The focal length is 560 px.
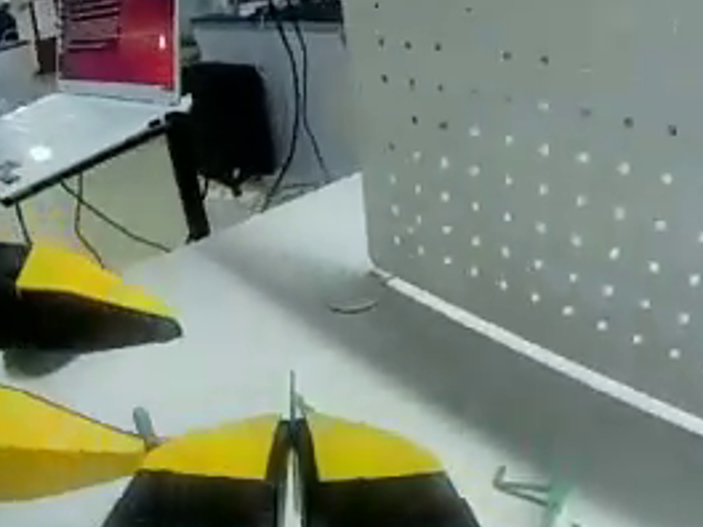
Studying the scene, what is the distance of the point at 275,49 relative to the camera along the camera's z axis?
238.1 cm

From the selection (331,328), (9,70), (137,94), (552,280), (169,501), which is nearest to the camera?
(169,501)

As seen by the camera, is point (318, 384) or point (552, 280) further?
point (318, 384)

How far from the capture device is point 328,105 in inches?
94.44

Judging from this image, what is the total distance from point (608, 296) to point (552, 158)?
0.091 m

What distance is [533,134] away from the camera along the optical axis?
309 mm

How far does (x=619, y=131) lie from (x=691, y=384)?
6.26 inches

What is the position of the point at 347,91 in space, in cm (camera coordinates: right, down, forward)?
(-1.0, -73.0, 232.9)

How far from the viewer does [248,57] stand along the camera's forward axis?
2507 mm

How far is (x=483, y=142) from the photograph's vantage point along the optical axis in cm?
34.0

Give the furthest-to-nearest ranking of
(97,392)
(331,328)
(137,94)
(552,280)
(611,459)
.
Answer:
(137,94)
(331,328)
(97,392)
(552,280)
(611,459)

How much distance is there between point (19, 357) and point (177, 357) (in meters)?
0.140

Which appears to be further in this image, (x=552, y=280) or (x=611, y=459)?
(x=552, y=280)

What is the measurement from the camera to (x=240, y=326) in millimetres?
451

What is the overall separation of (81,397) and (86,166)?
0.920 feet

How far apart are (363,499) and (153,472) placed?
0.106 feet

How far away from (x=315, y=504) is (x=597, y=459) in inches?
11.01

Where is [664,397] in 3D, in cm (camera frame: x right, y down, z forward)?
(19.6, 9.3, 31.0)

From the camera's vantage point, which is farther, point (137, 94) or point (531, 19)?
point (137, 94)

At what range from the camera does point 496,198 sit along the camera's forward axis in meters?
0.353

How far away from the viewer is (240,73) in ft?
7.790

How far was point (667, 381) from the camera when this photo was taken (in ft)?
0.997

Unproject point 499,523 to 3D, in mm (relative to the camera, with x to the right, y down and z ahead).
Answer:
(81, 143, 276)
